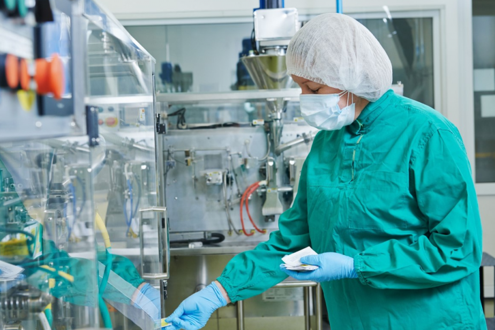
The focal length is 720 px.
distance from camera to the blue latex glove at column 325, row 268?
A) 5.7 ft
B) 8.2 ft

A)

